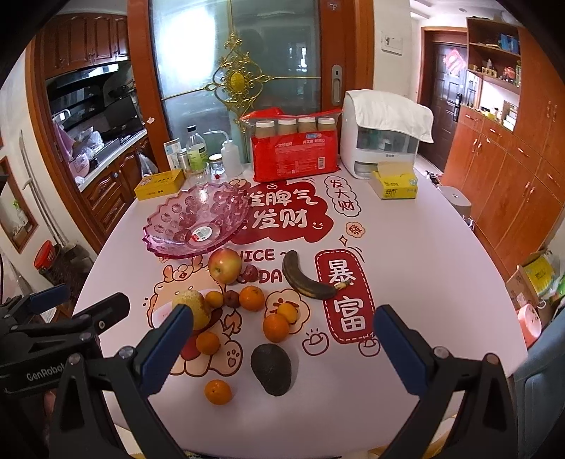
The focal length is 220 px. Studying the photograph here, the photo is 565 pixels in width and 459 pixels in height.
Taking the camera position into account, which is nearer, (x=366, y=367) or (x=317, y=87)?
(x=366, y=367)

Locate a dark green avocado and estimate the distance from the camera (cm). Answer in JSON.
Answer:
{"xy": [271, 369], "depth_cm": 26.0}

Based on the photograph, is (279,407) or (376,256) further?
(376,256)

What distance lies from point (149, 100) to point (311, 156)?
2.150 ft

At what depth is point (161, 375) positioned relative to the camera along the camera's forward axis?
2.68 inches

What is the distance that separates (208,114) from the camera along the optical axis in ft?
2.245

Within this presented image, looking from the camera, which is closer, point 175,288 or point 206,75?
point 175,288

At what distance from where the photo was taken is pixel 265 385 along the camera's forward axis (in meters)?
0.255

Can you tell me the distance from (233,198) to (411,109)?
623 millimetres

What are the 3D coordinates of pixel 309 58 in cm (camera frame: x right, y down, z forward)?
(9.2, -64.8, 54.5)

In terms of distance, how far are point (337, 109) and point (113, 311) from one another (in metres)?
0.758

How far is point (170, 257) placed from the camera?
382mm

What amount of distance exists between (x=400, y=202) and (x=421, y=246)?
0.188 m

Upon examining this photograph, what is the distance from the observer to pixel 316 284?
1.250 feet

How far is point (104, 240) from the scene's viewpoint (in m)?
1.113

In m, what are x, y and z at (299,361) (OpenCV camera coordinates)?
(0.026, 0.190, 0.309)

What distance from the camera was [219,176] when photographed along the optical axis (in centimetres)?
73.0

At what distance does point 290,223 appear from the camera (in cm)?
53.9
